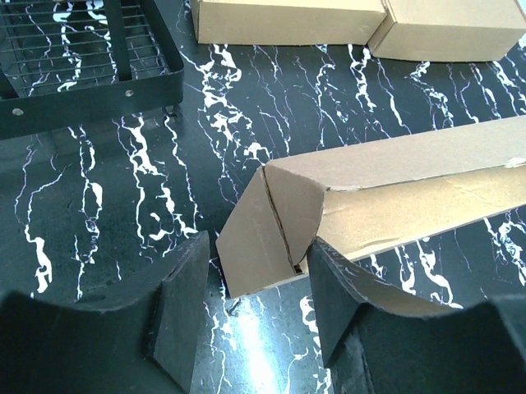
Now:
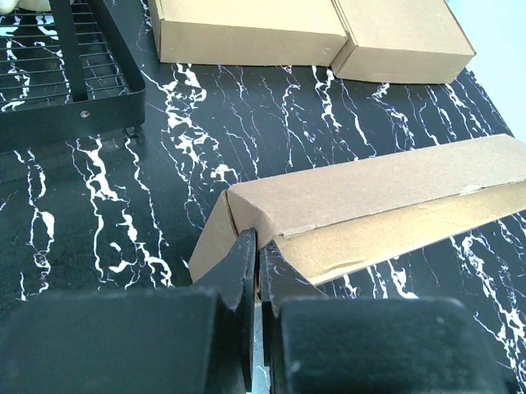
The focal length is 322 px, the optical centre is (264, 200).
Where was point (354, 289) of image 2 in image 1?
[381, 268]
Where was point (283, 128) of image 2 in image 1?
[315, 108]
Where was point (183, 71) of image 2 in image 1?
[220, 52]
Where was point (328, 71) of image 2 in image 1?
[364, 49]
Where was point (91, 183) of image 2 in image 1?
[134, 158]
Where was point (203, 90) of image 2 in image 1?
[238, 70]
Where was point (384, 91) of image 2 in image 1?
[423, 70]
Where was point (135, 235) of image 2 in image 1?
[172, 207]
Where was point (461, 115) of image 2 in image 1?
[509, 95]
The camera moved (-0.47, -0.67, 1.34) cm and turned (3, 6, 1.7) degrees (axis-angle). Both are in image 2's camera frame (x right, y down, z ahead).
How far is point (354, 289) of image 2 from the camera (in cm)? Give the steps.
Match in image 1: (381, 268)
Lens distortion: small
Without the rotation = (381, 268) rotated by (-3, -6, -1.7) degrees = (347, 280)
Shift in y = 280 - 289 = -9 px, too small to triangulate
Estimated depth ≈ 37.4 cm
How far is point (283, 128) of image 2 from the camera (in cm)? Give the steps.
Match in image 1: (315, 108)
Lens distortion: small
Without the rotation = (315, 108) rotated by (-3, -6, -1.7) degrees = (278, 126)
Shift in x = 278 - 283 = -5 px, too small to triangulate
Estimated depth ≈ 43.2 cm
